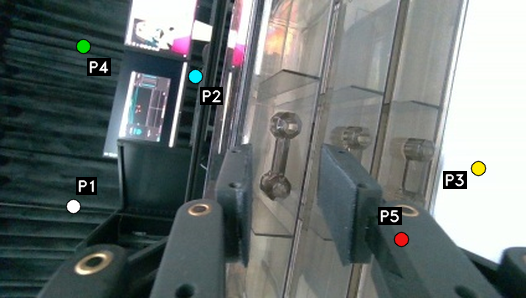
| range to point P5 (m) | 0.061 |
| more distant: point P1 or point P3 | point P1 |
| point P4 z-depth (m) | 1.633 |
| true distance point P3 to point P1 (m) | 2.097 |
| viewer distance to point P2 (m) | 1.552 |
